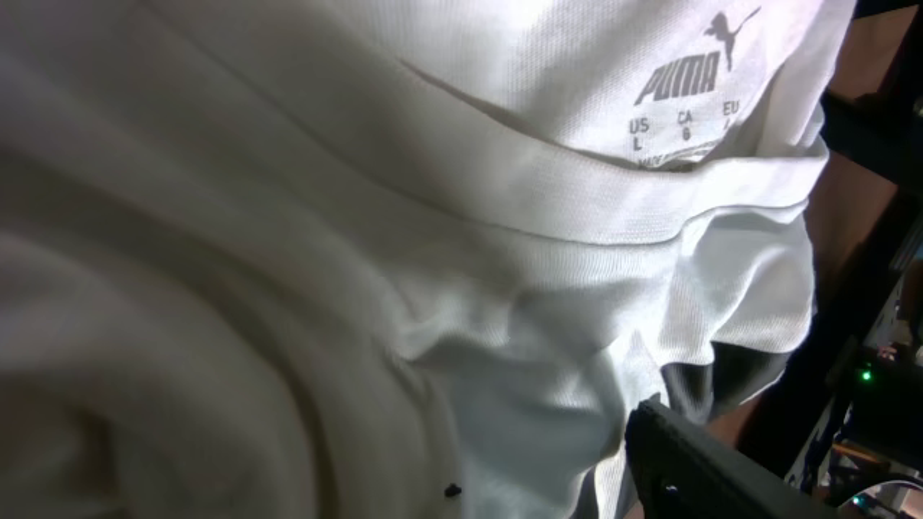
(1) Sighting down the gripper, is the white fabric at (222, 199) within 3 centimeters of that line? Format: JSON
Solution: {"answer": false}
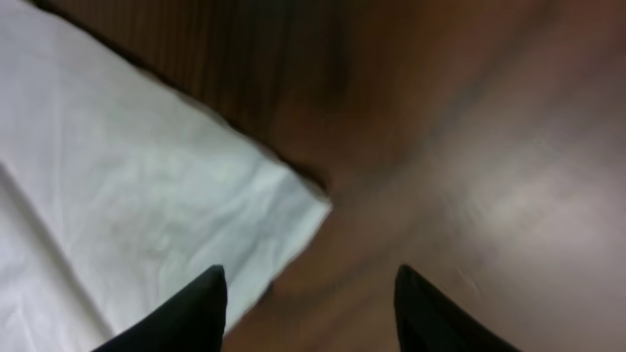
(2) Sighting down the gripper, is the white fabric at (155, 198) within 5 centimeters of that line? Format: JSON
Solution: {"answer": false}
